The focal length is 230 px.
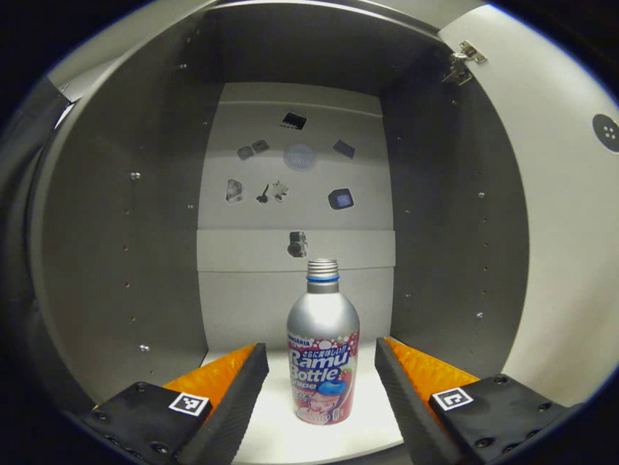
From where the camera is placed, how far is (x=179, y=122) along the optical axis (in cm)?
23.8

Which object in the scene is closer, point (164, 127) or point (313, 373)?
point (313, 373)

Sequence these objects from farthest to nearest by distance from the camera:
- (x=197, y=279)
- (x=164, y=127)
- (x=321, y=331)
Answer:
(x=197, y=279) → (x=164, y=127) → (x=321, y=331)

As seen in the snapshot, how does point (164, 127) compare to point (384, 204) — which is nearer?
point (164, 127)

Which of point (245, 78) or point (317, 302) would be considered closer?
point (317, 302)

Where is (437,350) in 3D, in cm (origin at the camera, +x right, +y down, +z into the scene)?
(19.1, 19.8, 26.0)

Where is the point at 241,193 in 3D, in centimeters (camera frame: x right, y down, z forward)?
(-12.2, -7.9, 39.2)

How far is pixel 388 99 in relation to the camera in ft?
1.387

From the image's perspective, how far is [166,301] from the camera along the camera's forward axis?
0.226 metres

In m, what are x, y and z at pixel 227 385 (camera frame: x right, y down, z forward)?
(-0.042, 0.086, 0.085)

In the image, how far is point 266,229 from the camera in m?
0.388

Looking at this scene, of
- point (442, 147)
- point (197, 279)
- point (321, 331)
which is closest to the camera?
point (321, 331)

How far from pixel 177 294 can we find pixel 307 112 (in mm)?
457

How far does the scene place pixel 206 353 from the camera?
0.334 meters

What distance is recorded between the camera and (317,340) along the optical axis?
0.157 m

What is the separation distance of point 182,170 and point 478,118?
1.362ft

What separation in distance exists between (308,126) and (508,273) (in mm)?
449

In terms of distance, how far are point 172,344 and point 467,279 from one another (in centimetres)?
38.6

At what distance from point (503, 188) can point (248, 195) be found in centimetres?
38.8

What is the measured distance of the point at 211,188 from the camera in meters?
0.382

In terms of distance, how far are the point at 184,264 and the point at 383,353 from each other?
29.5cm

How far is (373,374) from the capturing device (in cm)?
26.6

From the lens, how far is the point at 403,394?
2.95 inches
